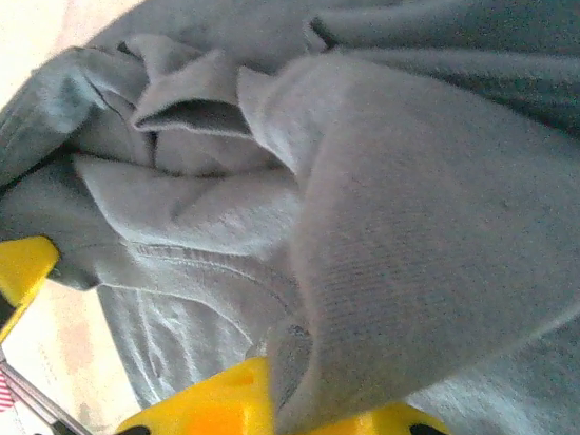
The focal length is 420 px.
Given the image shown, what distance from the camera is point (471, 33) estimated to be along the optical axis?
0.10 meters

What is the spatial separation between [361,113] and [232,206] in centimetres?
6.8

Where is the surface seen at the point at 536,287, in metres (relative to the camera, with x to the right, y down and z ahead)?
(0.042, 0.012, 0.073)

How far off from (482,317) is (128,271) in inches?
6.92

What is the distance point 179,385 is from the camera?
0.716 feet

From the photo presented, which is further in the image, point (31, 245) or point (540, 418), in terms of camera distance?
point (31, 245)

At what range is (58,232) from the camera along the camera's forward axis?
0.695 feet

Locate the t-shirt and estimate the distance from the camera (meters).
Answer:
(413,256), 0.071 meters

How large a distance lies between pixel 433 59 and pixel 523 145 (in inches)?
1.15

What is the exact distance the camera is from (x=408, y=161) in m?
0.08

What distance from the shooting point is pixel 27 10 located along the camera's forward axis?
0.835 ft

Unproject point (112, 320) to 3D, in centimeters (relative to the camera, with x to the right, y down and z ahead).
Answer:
(-11.5, 6.7, 26.2)

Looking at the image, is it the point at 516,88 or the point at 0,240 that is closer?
the point at 516,88

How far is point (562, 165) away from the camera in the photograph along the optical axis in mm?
84

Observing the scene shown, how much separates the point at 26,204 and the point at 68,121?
0.05 m

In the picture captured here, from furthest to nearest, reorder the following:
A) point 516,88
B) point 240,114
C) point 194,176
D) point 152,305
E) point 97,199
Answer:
point 152,305
point 97,199
point 194,176
point 240,114
point 516,88

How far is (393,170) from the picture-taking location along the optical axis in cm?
7.8

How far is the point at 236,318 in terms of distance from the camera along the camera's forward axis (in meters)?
0.16
